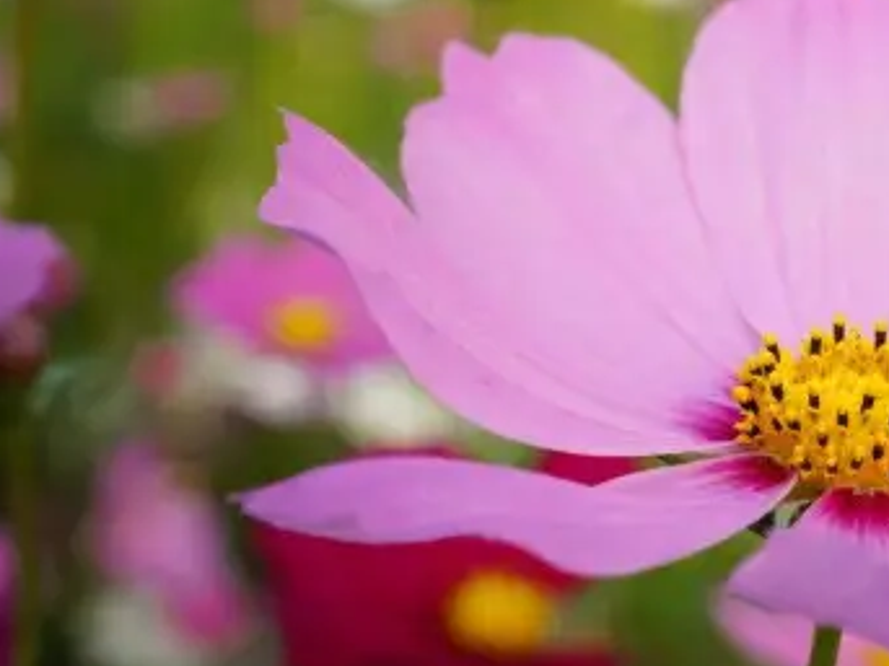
Question: In terms of distance to the camera, which is greater: the pink petal in foreground located at (527, 509) or the spot at pixel (830, 76)?
Answer: The spot at pixel (830, 76).

Question: i need the depth for the spot at pixel (19, 366)
Roughly is fine.
Answer: Roughly 8 inches.

Question: I'd like the distance from the camera to the spot at pixel (483, 193). Roughly is fine.
Answer: Roughly 7 inches.

Question: Depth of the spot at pixel (773, 275) from the viewer? Roughly is fine.
Answer: Roughly 8 inches.

